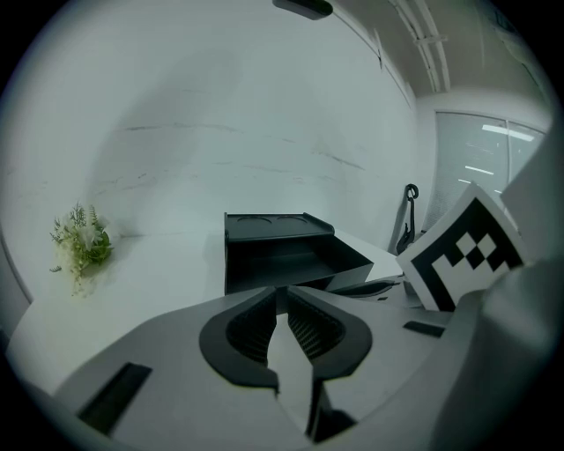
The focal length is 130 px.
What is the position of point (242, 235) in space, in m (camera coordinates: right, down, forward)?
(-0.070, 0.020, 0.231)

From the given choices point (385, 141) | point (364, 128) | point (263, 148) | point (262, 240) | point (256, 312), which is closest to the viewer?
point (256, 312)

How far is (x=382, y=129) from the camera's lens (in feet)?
2.165

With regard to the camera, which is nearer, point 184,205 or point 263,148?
point 184,205

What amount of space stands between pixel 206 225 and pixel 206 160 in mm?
186

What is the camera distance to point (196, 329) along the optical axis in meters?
0.047

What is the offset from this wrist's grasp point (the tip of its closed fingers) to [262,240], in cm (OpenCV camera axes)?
(-4.3, -2.4, 12.2)

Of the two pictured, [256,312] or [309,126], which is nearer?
[256,312]

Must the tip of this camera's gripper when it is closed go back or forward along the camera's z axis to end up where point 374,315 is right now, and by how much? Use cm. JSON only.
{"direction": "back", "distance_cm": 5.4}

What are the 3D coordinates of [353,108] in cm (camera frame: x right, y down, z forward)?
(35.9, -58.0, 49.4)

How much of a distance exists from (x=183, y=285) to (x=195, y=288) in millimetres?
23

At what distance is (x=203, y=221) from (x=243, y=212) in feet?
0.417

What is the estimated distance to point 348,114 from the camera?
0.489 m

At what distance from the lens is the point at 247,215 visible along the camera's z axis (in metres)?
0.341

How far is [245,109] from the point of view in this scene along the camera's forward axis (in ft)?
1.018

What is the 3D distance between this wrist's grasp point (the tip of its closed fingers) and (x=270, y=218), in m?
0.252

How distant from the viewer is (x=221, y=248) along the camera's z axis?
0.322 metres

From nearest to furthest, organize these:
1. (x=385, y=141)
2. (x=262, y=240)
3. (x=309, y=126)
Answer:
(x=262, y=240) → (x=309, y=126) → (x=385, y=141)

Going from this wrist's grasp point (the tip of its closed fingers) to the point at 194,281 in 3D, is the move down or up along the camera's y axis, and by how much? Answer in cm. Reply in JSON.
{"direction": "down", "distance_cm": 5.4}

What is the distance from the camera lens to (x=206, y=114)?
268 millimetres

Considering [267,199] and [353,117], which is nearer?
[267,199]

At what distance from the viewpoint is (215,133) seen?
299 mm

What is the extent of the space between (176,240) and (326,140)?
0.638 metres

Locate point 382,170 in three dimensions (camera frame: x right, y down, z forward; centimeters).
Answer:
(71.2, -38.5, 78.1)

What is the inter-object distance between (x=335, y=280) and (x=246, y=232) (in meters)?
0.174

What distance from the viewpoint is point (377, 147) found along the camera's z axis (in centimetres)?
67.8

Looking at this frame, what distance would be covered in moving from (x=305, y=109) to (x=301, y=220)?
1.345 ft
